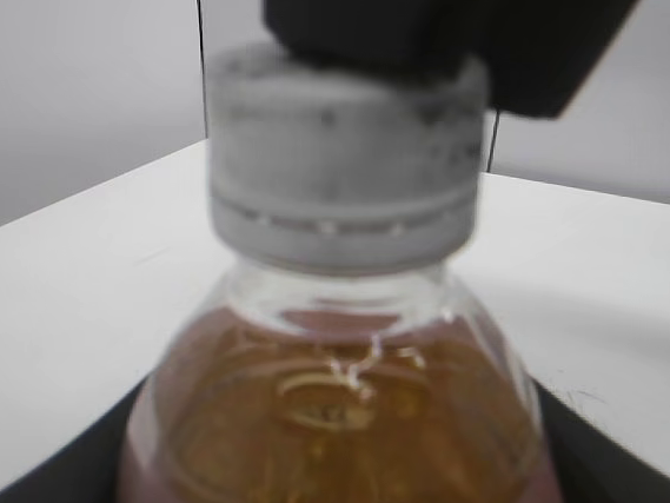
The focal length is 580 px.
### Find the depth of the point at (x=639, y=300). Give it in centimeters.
42.1 centimeters

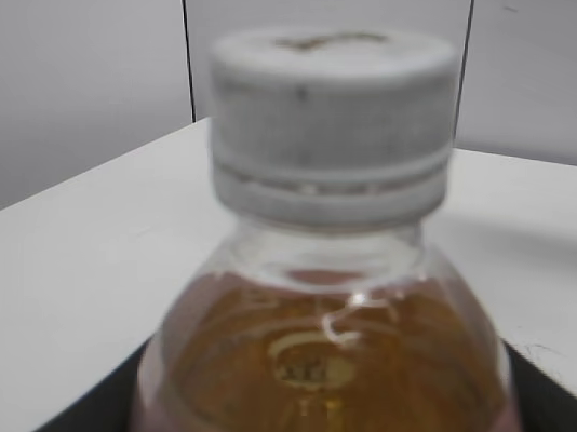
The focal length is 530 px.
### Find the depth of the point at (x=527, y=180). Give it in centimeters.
54.3 centimeters

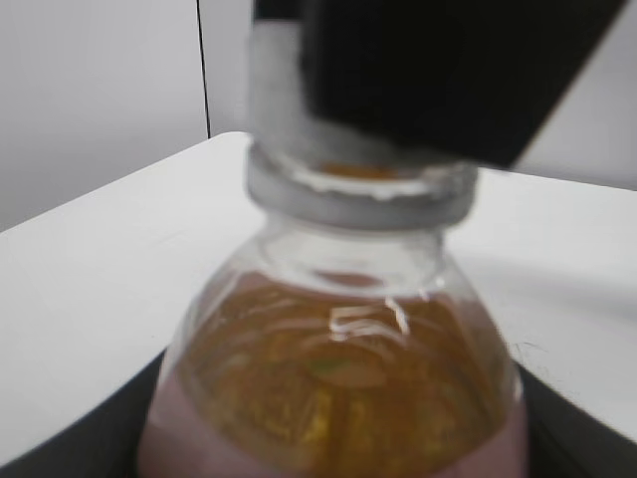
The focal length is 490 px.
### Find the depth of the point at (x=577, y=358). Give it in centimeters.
31.9 centimeters

